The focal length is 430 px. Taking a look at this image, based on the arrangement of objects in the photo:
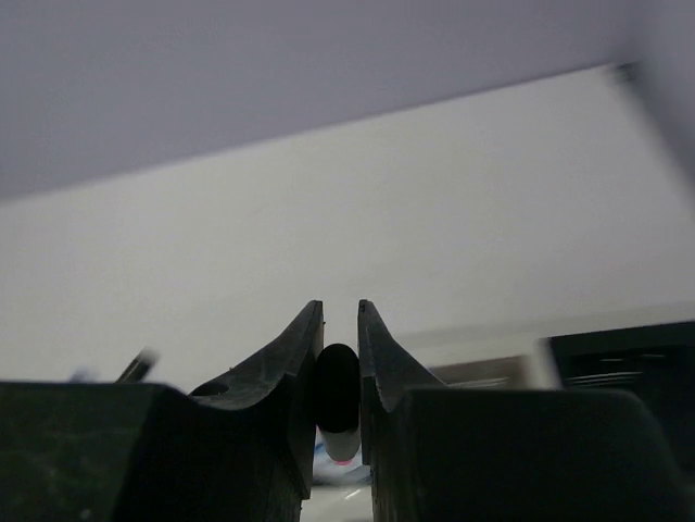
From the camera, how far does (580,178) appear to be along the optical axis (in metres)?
0.53

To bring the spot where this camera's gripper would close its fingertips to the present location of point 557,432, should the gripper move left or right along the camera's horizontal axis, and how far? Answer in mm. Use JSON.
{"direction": "right", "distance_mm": 21}

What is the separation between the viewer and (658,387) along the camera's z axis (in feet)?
0.93

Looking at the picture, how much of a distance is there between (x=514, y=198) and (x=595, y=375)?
0.906ft

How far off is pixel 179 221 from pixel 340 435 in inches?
23.15

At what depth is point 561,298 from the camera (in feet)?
1.47

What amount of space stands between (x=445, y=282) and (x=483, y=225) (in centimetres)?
9.1

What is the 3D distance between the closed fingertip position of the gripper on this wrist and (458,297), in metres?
0.35

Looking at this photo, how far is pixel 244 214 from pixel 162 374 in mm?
241

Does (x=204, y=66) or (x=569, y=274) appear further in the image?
(x=204, y=66)

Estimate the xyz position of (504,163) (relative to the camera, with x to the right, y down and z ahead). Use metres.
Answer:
(0.196, -0.125, 0.566)

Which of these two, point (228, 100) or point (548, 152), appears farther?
point (228, 100)

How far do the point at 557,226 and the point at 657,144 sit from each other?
0.551 ft

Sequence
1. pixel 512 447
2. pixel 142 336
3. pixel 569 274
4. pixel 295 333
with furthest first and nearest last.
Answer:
pixel 142 336 → pixel 569 274 → pixel 295 333 → pixel 512 447

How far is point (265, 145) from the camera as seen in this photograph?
0.69 meters

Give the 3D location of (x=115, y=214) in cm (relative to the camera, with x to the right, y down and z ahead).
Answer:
(-38.5, -6.9, 67.4)

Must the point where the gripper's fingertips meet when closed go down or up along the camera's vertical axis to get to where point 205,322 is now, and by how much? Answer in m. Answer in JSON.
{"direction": "down", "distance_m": 0.060}

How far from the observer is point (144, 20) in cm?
51.1

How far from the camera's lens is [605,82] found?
1.957 ft

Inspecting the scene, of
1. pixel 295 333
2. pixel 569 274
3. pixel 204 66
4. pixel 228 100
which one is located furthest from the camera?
pixel 228 100

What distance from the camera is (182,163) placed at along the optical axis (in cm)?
70.5

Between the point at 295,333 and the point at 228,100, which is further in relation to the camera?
the point at 228,100

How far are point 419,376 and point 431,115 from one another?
62.3 cm

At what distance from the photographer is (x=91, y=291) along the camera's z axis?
1.946 feet

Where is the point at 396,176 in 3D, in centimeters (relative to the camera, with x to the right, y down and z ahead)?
(5.5, -11.3, 59.3)

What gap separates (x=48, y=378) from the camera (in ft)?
1.73

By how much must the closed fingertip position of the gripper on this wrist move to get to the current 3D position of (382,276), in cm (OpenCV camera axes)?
(3.6, 0.3, 36.0)
